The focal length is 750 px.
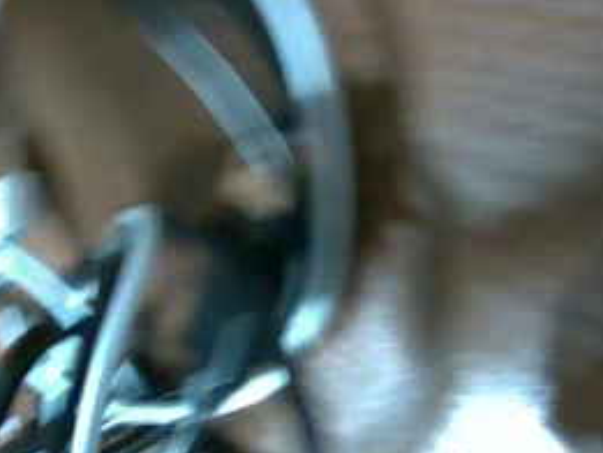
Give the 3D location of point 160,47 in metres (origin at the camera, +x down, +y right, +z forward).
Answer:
(-0.033, -0.026, 0.140)

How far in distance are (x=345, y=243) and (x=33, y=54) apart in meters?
0.088

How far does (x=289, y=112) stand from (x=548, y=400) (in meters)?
0.059

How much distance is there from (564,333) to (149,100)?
0.086m

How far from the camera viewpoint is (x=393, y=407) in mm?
121

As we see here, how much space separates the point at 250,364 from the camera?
133 mm

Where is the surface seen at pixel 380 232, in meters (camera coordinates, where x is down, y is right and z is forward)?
(0.001, 0.012, 0.118)

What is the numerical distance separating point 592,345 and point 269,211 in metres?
0.056

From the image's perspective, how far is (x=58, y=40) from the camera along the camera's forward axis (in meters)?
0.157

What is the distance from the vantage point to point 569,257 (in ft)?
0.332

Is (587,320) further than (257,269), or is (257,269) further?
(257,269)

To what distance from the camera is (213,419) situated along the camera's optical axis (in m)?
0.147

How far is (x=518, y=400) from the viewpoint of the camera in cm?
10.8

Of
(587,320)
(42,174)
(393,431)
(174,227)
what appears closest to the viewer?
(587,320)

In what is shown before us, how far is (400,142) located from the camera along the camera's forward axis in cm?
11.3

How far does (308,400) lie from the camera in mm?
132

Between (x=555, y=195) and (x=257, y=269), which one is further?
(x=257, y=269)

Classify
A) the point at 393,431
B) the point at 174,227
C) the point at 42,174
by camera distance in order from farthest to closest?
the point at 42,174
the point at 174,227
the point at 393,431

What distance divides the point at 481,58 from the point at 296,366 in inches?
2.36

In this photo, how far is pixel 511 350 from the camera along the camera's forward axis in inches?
4.24

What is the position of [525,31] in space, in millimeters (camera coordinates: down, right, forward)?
(-25, 28, 100)

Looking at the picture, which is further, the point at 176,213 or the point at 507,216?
the point at 176,213
